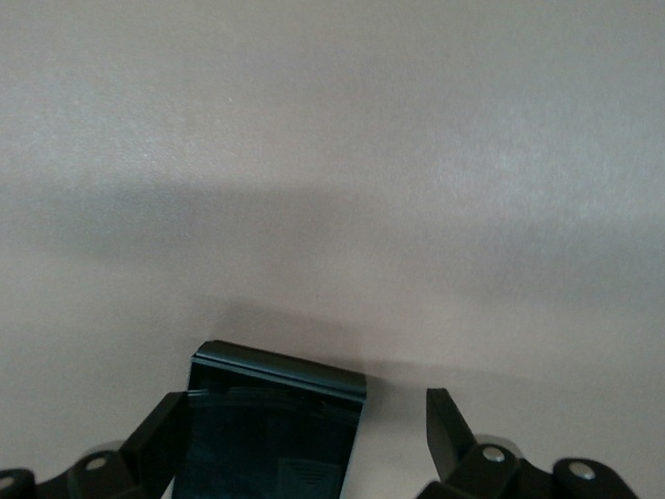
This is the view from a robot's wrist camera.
Operator: What depth does the camera see the surface at (x=593, y=183) at, in mm?
Robot: Roughly 155 millimeters from the viewpoint.
Operator: How far off is the black phone at (x=276, y=437) from whoever took this picture, in mm?
Robot: 154 millimeters.
Operator: Which has more distance from the camera: the surface at (x=36, y=305) or the surface at (x=591, y=37)?
Robot: The surface at (x=36, y=305) is the more distant one.
Operator: does the surface at (x=268, y=268) exceed 100 millimeters in distance from the camera
Answer yes or no.
Robot: Yes.
Operator: I want to know how far the black phone at (x=276, y=437) is from the surface at (x=365, y=255). (Unit: mm)
Robot: They're about 79 millimeters apart.
Operator: the depth at the surface at (x=365, y=255), in mm?
Robot: I'd say 164 millimeters.
